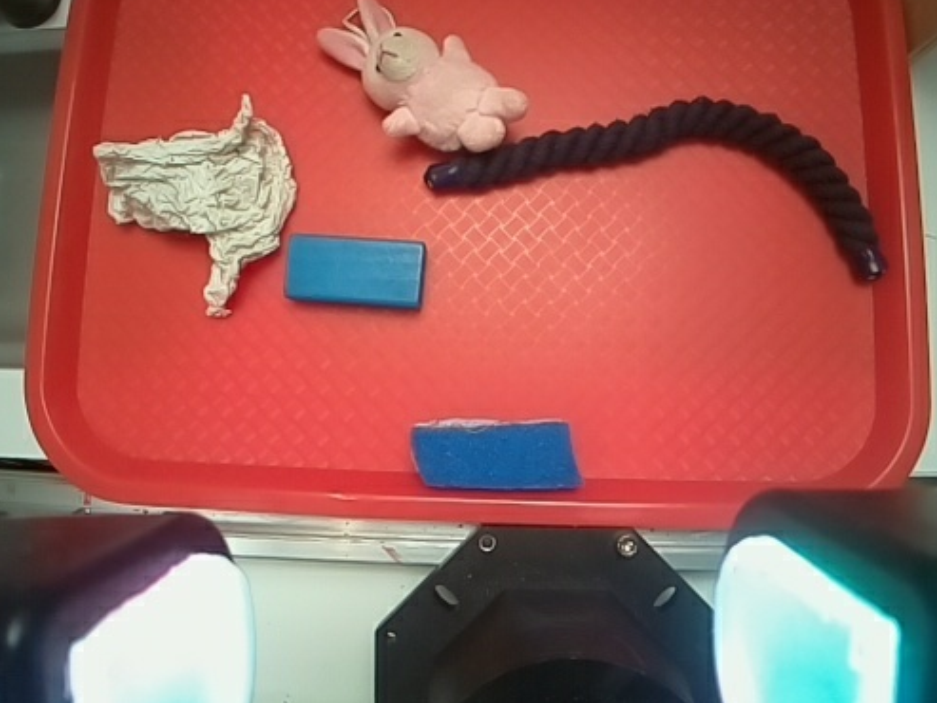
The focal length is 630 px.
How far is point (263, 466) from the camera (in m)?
0.298
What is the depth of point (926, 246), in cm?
29.7
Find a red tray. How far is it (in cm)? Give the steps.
Position in the image: (685, 356)
Endpoints: (46, 194), (920, 217)
Size in the image = sqrt((920 - 46)^2 + (217 - 194)^2) = 874 px
Physical size: about 42.5 cm
Depth = focal length * physical size / size in the image = 630 * 42.5 / 874 = 30.6 cm
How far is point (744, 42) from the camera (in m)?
0.308
